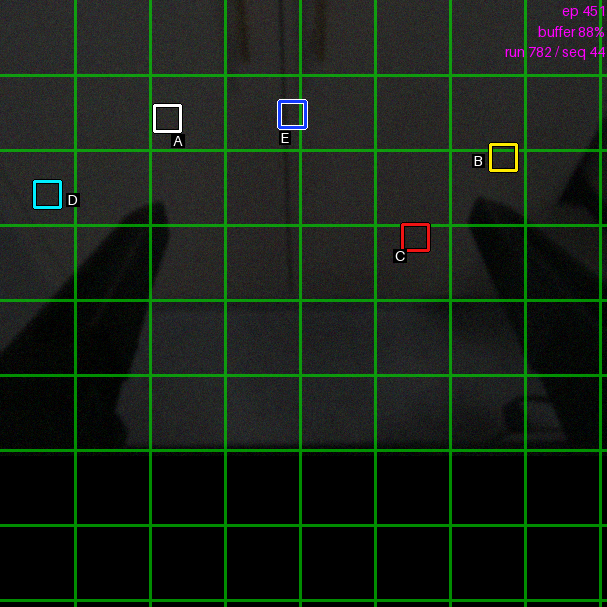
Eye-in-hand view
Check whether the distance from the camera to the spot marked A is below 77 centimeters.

Yep

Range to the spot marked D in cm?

57.3

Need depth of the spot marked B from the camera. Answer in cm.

56.9

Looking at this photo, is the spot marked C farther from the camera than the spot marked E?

Yep

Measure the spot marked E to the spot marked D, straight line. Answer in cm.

37.1

